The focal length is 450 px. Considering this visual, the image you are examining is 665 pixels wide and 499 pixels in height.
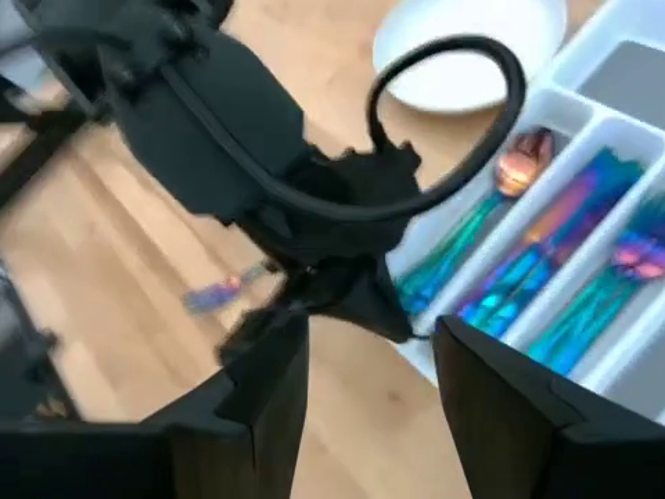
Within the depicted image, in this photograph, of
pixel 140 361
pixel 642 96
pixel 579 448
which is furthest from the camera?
pixel 140 361

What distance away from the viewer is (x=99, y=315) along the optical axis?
54.1 cm

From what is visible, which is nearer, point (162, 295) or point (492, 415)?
point (492, 415)

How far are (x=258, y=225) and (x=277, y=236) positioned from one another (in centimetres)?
1.2

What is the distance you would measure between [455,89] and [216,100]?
349 millimetres

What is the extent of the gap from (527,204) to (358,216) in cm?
22.1

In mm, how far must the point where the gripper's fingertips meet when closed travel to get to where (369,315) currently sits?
177

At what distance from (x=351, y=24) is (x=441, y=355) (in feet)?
1.867

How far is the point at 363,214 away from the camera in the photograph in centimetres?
21.2

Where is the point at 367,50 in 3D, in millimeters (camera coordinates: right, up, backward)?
(43, 243, -549)

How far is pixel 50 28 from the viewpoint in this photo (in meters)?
0.209

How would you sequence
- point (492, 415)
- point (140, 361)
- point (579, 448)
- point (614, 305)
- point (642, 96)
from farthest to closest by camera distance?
point (140, 361)
point (642, 96)
point (614, 305)
point (492, 415)
point (579, 448)

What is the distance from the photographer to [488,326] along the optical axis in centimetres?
37.3

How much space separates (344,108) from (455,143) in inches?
5.62

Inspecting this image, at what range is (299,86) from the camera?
566mm

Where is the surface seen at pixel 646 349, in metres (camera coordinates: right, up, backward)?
(0.237, -0.076, -0.336)

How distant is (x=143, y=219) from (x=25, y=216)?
23.6cm

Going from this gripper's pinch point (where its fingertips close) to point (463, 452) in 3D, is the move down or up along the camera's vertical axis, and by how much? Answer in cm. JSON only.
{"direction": "down", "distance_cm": 2.0}

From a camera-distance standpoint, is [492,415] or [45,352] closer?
[492,415]

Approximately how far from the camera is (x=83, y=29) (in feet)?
0.673

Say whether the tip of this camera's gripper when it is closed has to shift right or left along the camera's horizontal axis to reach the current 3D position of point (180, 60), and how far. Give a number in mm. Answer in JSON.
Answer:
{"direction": "left", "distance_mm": 74}

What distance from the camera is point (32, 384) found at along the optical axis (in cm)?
53.6

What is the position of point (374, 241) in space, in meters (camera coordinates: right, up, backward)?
(0.024, 0.004, -0.256)

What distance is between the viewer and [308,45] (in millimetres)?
590

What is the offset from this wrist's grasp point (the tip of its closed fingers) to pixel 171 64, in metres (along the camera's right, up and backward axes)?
(-0.078, 0.097, -0.079)

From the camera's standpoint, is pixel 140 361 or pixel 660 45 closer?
pixel 660 45

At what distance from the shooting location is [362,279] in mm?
267
